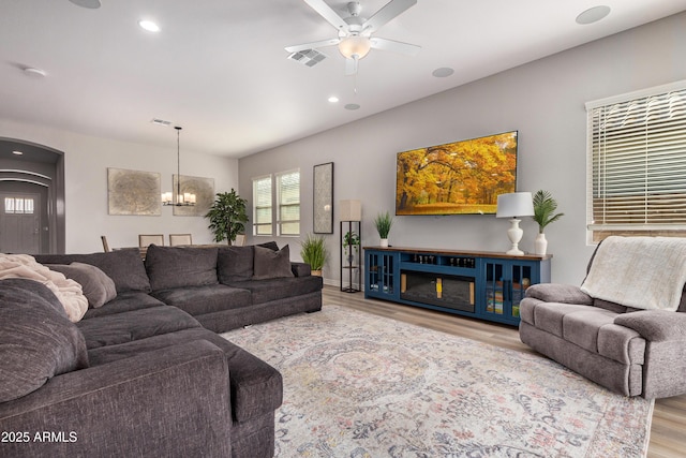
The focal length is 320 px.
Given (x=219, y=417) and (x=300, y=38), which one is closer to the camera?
(x=219, y=417)

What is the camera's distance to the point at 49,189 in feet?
29.1

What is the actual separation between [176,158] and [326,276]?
4443 millimetres

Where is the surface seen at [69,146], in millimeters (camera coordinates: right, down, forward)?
(-5075, -1529, 5992)

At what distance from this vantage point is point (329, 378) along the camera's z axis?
7.34 feet

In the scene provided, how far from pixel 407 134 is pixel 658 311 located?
11.6 ft

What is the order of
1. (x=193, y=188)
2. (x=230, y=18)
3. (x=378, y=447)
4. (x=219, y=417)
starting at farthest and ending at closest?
(x=193, y=188) > (x=230, y=18) > (x=378, y=447) > (x=219, y=417)

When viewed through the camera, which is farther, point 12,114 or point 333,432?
point 12,114

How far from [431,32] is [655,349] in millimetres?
2946

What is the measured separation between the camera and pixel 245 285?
3.54m

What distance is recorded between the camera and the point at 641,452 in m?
1.49

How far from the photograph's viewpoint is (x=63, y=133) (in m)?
5.92

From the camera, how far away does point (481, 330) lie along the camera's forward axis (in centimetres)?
331

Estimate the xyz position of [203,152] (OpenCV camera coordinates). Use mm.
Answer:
(-3346, -1820, 7734)

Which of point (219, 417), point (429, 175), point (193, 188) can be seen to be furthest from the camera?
point (193, 188)

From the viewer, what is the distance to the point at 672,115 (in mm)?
2826

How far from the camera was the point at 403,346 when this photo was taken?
281cm

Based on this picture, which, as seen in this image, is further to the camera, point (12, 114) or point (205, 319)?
point (12, 114)

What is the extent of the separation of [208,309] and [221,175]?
5.78 meters

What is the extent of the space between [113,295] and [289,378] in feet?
5.51

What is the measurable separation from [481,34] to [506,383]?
3.01 m

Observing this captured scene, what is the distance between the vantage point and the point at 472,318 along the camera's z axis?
3.74 meters

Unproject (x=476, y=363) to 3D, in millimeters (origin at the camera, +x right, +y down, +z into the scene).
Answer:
(1021, 1025, 2475)
